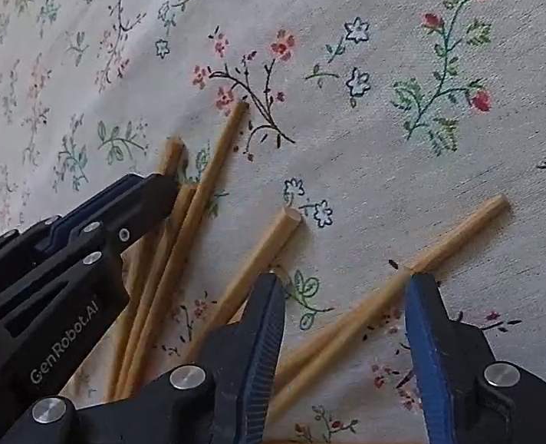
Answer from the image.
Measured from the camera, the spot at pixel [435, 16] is 13.0cm away.
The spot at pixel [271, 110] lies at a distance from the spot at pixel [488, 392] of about 12.9cm.
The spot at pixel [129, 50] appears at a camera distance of 22.7cm.
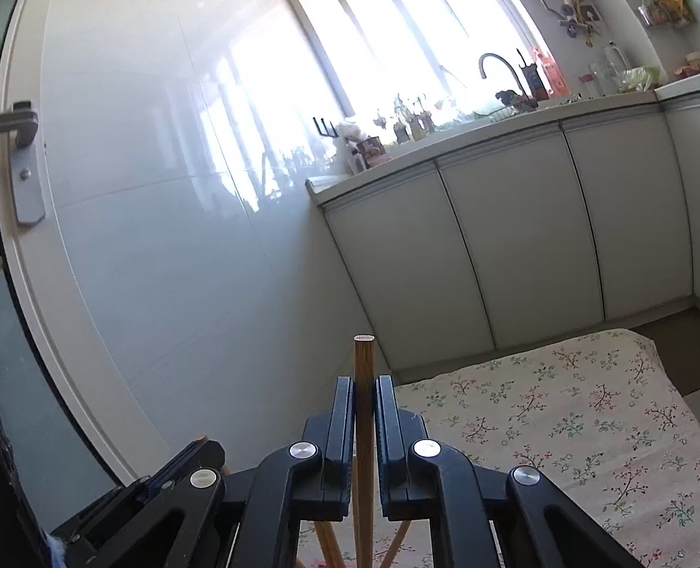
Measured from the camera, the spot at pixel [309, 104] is 121.7cm away.
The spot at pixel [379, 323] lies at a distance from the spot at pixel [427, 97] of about 111.3cm.
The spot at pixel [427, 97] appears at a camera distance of 136.2cm.
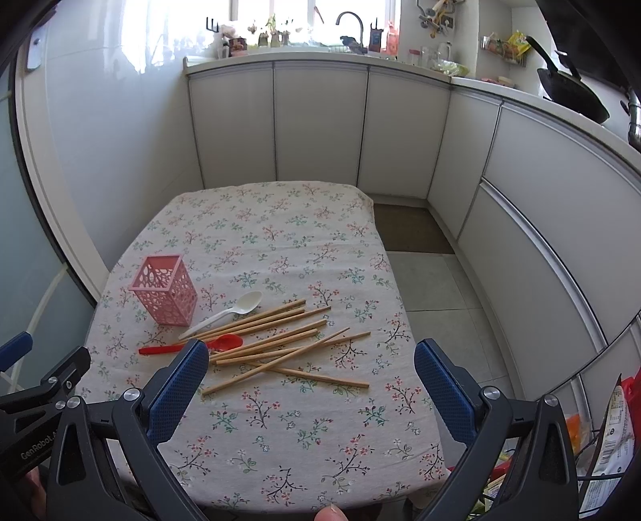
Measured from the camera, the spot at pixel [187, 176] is 98.8cm away.
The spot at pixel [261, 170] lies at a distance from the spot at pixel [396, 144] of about 66.4cm.
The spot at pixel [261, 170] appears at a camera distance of 112.4cm.
